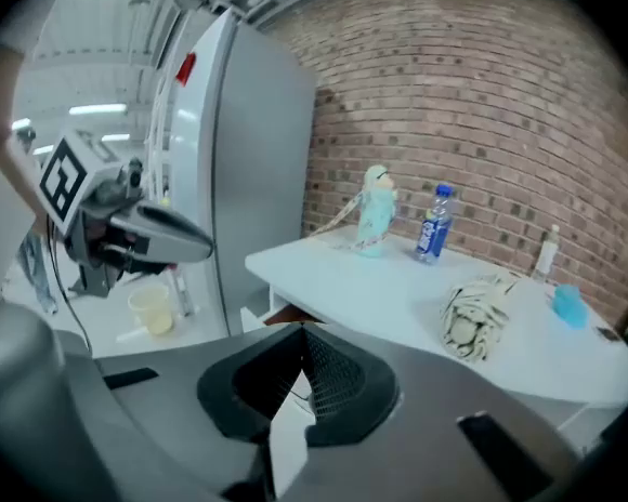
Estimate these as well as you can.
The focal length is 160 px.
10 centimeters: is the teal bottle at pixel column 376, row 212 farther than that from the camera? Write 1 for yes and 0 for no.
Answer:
1
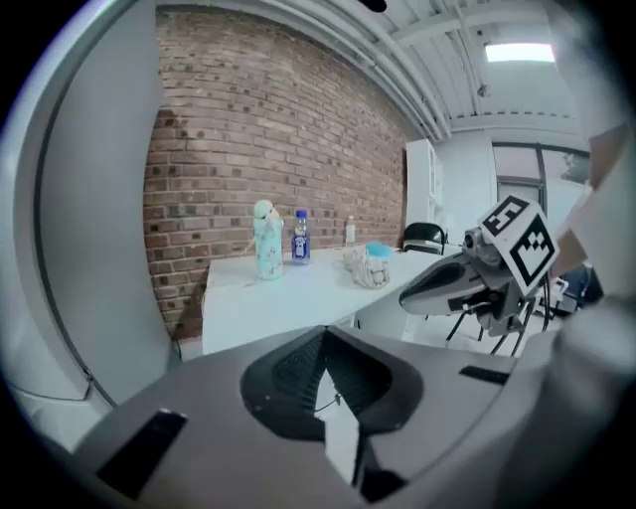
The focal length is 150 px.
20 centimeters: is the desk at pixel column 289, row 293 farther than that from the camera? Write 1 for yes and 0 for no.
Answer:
1
